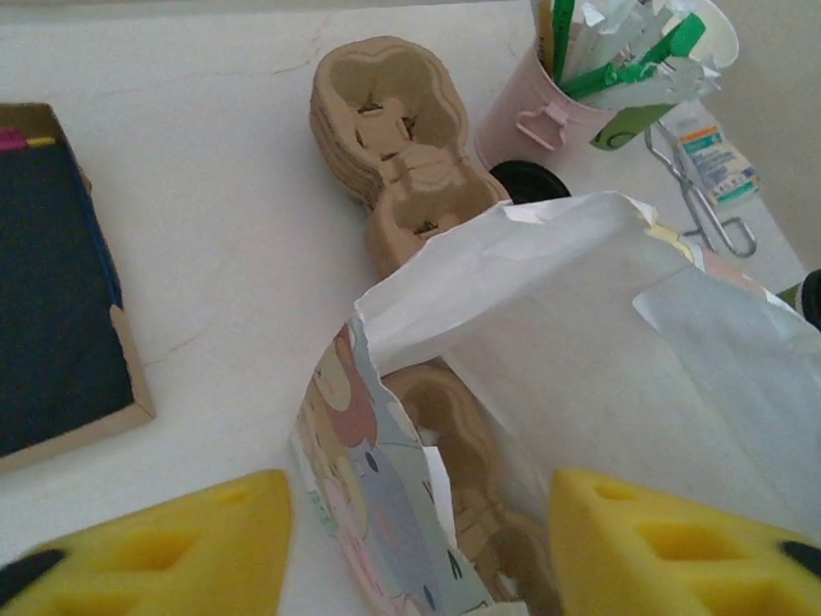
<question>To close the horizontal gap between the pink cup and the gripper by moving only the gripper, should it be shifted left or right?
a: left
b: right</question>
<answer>b: right</answer>
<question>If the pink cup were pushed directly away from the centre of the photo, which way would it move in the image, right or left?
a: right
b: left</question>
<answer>a: right</answer>
